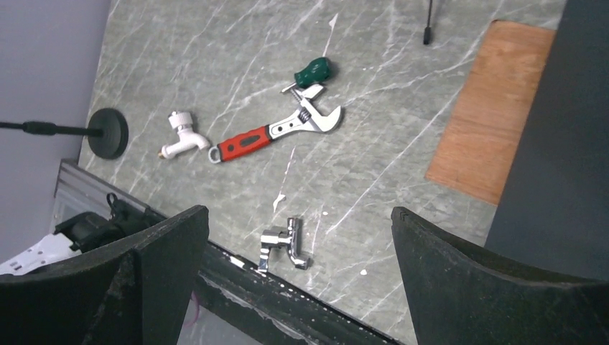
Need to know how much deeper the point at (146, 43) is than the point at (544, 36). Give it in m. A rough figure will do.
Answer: Measured from the camera, the point at (146, 43) sits behind the point at (544, 36) by 0.25 meters.
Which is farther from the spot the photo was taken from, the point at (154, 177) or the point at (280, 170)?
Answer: Of the two, the point at (154, 177) and the point at (280, 170), the farther is the point at (154, 177).
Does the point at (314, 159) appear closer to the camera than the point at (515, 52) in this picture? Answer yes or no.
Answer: No
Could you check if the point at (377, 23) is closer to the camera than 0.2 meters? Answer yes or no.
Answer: No
